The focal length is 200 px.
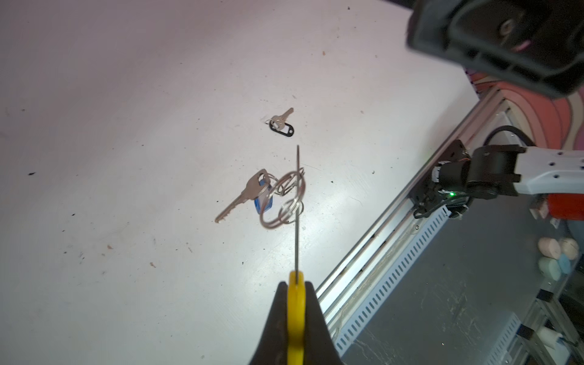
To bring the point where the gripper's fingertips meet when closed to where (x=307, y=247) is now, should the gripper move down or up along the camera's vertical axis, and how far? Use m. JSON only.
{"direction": "down", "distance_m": 0.072}

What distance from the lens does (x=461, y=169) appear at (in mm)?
401

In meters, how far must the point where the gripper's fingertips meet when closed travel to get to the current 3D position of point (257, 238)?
0.29

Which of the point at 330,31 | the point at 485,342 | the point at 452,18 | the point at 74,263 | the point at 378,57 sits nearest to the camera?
the point at 452,18

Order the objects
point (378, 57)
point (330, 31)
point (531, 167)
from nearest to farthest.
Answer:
point (531, 167) → point (330, 31) → point (378, 57)

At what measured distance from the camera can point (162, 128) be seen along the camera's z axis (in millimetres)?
331

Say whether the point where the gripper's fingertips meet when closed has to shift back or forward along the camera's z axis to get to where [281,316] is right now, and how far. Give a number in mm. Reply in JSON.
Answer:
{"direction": "back", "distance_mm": 22}

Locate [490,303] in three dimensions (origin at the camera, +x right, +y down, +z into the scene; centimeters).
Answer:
(50.1, 29.7, 52.1)

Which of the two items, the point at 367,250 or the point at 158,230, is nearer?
the point at 158,230

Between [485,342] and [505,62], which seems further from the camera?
[485,342]

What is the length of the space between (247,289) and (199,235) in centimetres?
12.2

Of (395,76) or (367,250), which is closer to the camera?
(367,250)

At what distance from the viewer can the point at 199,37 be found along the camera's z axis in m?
0.35

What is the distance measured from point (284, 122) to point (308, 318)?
1.147 ft

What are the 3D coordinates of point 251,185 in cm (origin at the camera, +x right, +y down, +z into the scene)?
(-7.6, 1.1, 36.8)

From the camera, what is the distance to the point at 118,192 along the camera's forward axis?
0.31m

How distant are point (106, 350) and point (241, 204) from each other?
0.904 ft

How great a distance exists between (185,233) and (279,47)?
35.6 centimetres

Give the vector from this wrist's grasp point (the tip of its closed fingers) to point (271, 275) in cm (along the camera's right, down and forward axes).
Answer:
(-4.0, 11.3, 27.9)

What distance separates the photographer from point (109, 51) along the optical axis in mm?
315

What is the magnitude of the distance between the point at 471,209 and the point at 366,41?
0.46m

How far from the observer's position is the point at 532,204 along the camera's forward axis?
1.887 feet

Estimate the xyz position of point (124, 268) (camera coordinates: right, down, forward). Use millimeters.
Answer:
(-258, 128, 312)

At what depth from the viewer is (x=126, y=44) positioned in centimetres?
32.1

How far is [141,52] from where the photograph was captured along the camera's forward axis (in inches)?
12.85

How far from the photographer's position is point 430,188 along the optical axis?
463mm

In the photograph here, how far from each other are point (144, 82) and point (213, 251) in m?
0.28
